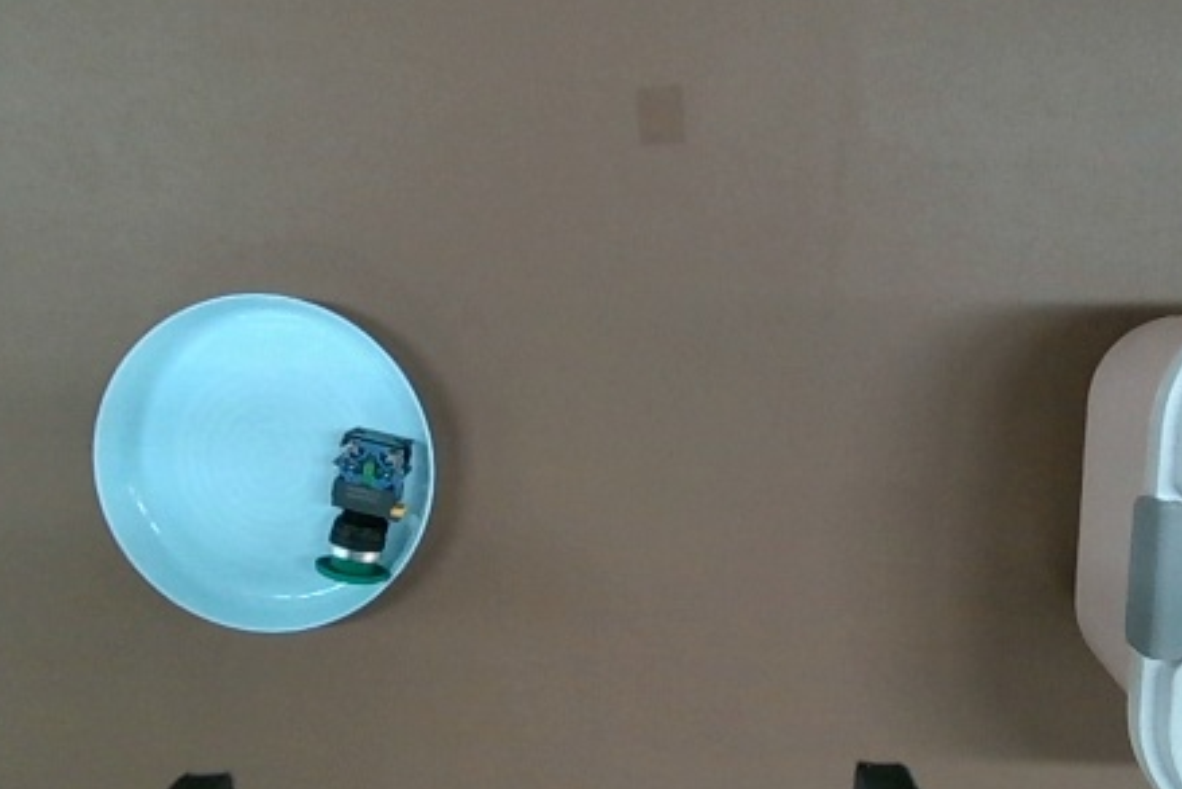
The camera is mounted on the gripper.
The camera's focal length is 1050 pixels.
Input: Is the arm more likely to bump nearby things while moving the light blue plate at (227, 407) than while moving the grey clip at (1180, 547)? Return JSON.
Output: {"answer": "yes"}
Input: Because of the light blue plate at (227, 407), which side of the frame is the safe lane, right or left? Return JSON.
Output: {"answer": "right"}
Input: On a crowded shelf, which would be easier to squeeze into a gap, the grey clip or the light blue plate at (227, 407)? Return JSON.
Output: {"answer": "the grey clip"}
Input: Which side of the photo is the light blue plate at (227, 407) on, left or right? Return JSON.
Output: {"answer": "left"}
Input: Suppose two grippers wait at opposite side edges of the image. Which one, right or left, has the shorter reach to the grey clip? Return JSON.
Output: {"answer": "right"}
